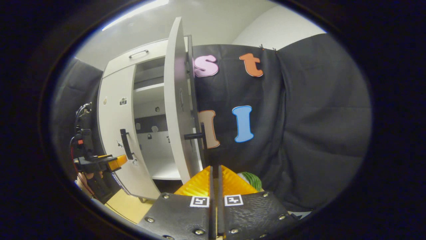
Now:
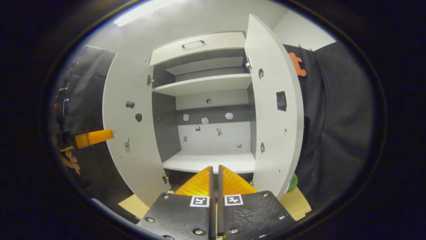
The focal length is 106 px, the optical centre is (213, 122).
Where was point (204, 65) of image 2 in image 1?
[151, 74]
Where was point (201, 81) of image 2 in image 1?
[141, 91]
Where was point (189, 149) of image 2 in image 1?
[145, 157]
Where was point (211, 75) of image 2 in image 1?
[159, 83]
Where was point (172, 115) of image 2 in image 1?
hidden
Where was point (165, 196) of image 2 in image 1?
on the gripper
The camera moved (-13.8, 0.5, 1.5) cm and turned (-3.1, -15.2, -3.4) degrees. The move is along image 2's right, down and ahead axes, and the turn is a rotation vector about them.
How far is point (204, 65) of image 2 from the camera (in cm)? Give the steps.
In image 1: (151, 74)
Lens distortion: too large to triangulate
Estimated depth ≈ 48.2 cm
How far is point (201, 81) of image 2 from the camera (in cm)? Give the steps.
In image 1: (141, 91)
Lens distortion: too large to triangulate
Estimated depth ≈ 37.5 cm
